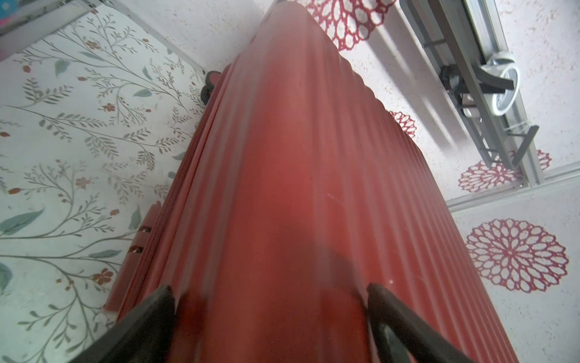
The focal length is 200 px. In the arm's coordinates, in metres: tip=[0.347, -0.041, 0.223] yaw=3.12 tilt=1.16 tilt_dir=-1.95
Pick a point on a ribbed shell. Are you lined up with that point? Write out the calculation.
Ribbed shell: at (298, 157)
Where the gripper would land if it went straight down: (158, 307)
Error right in the picture: about 0.004 m
Error up in the picture: about 0.068 m
Picture right, in the arm's axes = (cos(yaw), sin(yaw)) = (cos(3.12), sin(3.12)) = (-1.000, 0.022)
Picture up, in the arm's axes = (-sin(yaw), cos(yaw)) = (-0.022, -1.000)
Move = error right * picture right + error up * picture up = 0.004 * (-1.000, 0.022) + 0.068 * (-0.022, -1.000) = (-0.005, -0.068) m
Target = tip + move = (0.347, -0.041) + (-0.005, -0.068) = (0.342, -0.109) m
Length of the move = sqrt((-0.005)^2 + (-0.068)^2) = 0.068 m
Lined up (within 0.02 m)? 0.068 >= 0.02, so no
